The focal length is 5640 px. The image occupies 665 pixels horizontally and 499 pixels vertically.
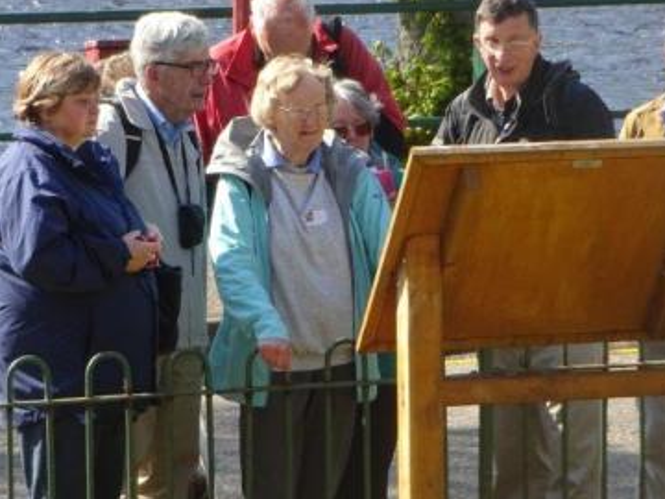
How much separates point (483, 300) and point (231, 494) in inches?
237

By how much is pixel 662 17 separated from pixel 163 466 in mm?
36241

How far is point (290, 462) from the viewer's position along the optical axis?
14314mm

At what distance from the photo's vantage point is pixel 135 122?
1499 cm

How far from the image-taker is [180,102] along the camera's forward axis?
15.1 meters

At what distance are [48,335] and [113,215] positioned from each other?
13.6 inches

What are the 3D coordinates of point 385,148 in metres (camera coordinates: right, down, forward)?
(0.16, -0.30, 16.77)

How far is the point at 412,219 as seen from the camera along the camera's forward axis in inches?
478

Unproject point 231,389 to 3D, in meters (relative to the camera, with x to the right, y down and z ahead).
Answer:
(-0.25, 0.35, 14.16)

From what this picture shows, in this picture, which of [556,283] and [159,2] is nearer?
[556,283]

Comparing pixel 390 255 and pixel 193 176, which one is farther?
pixel 193 176

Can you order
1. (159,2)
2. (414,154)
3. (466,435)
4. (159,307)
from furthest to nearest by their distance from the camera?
(159,2), (466,435), (159,307), (414,154)

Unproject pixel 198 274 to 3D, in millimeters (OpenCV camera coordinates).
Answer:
(-364, 68, 15340)

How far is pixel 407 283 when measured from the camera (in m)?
12.3

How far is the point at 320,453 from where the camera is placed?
48.3 ft

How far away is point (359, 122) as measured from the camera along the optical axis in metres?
15.7

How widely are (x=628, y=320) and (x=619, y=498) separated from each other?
5.35 m

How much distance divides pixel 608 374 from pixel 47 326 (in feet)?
6.17

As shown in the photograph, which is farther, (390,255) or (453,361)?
(453,361)

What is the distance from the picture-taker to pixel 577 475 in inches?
610

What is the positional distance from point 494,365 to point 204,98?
1.38 m

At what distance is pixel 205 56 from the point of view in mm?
15067

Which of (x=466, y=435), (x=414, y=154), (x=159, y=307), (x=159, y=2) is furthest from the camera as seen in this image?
(x=159, y=2)
